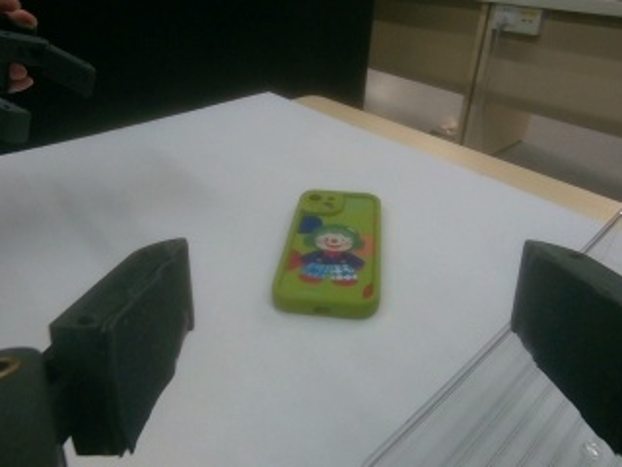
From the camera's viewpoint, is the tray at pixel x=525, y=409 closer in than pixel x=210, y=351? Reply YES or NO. YES
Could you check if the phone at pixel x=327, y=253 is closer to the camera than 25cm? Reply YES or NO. NO
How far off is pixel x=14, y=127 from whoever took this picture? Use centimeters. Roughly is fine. 27cm
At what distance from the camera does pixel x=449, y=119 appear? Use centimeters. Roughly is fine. 237cm
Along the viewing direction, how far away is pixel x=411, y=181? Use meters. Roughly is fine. 0.45m
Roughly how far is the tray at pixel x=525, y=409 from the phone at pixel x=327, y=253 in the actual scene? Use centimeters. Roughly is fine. 16cm
